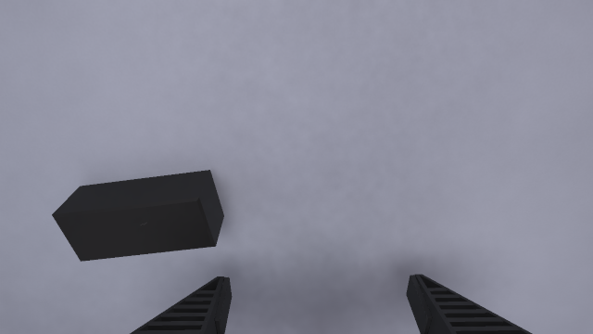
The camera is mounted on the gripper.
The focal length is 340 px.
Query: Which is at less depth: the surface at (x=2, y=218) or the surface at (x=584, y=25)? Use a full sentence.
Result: Of the surface at (x=2, y=218) and the surface at (x=584, y=25), nearest the camera position is the surface at (x=584, y=25).
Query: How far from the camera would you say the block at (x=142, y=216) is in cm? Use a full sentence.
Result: Along the camera's viewing axis, the block at (x=142, y=216) is 12.8 cm out.
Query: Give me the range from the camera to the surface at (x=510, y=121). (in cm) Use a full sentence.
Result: The camera is separated from the surface at (x=510, y=121) by 13.4 cm.
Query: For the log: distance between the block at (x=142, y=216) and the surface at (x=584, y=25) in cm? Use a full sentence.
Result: distance from the block at (x=142, y=216) to the surface at (x=584, y=25) is roughly 17.0 cm
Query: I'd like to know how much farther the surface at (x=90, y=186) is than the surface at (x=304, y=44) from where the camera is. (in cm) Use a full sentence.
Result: The additional distance from the camera to the surface at (x=90, y=186), beyond the surface at (x=304, y=44), is 2.6 cm.
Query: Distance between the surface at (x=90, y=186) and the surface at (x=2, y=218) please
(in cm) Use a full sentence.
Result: The actual distance between the surface at (x=90, y=186) and the surface at (x=2, y=218) is close to 5.0 cm.
